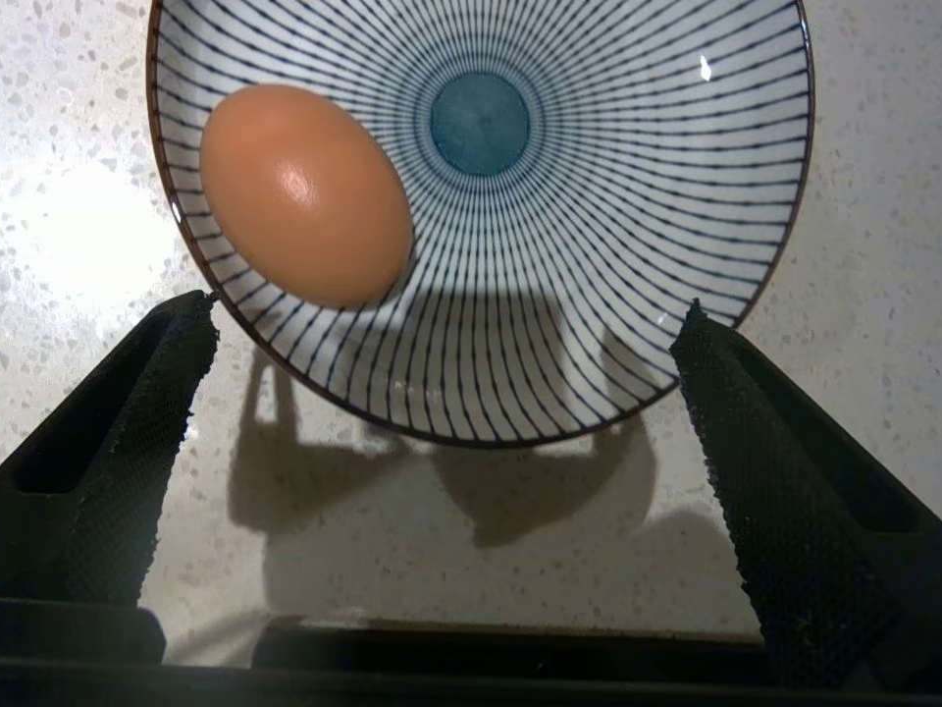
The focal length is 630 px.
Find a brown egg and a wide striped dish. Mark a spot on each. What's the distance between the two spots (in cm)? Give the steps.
Brown egg: pixel (306, 197), depth ≈ 13.9 cm
Wide striped dish: pixel (590, 126), depth ≈ 18.8 cm
Difference in the image plane ≈ 8.6 cm
Depth difference = 18.8 − 13.9 = 4.9 cm
Total distance = √(difference in the image plane² + depth difference²) = √(8.6² + 4.9²) = 9.9 cm
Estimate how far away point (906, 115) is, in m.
0.222
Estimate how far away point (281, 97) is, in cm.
14.2
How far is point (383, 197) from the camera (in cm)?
14.4
